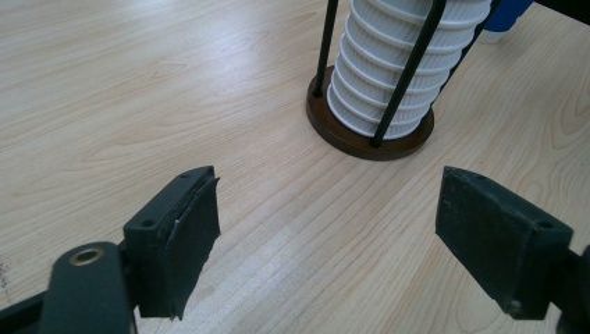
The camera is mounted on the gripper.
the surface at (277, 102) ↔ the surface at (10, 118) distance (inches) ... 8
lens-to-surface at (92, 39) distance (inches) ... 11
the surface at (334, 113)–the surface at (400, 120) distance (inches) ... 2
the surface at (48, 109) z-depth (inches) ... 9
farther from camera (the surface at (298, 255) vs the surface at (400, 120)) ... surface at (400, 120)
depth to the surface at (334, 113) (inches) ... 9
